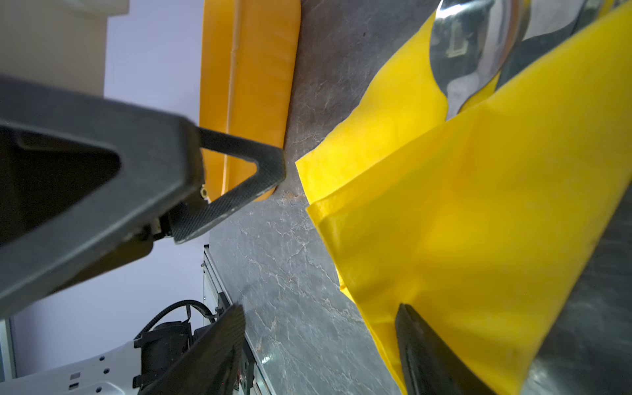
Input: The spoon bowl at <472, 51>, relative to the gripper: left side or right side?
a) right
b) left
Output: a) right
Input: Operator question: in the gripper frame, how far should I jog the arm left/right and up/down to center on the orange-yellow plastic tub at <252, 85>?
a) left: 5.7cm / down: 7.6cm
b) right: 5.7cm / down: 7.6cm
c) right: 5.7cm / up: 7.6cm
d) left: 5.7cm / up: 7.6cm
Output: d) left: 5.7cm / up: 7.6cm
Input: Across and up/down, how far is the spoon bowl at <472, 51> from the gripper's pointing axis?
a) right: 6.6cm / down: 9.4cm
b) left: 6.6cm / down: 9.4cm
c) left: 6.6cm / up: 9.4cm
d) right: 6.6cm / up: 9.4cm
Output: d) right: 6.6cm / up: 9.4cm
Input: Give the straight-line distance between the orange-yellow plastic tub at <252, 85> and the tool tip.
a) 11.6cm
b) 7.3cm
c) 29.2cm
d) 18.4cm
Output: d) 18.4cm
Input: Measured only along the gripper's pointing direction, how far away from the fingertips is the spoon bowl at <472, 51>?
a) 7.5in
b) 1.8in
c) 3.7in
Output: b) 1.8in
